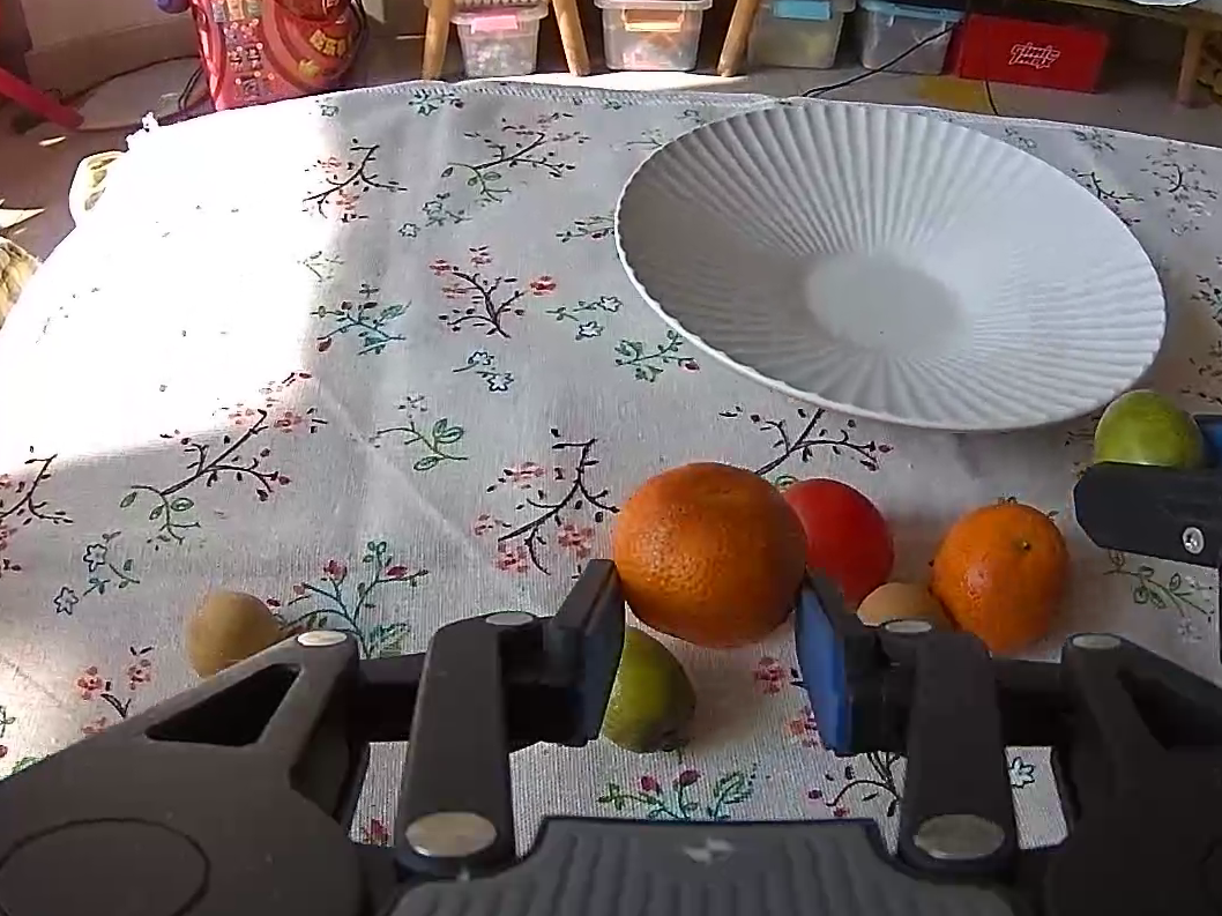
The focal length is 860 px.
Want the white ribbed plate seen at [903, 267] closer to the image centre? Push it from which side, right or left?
Right.
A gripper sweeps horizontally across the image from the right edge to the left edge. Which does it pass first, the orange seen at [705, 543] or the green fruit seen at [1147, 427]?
The green fruit.
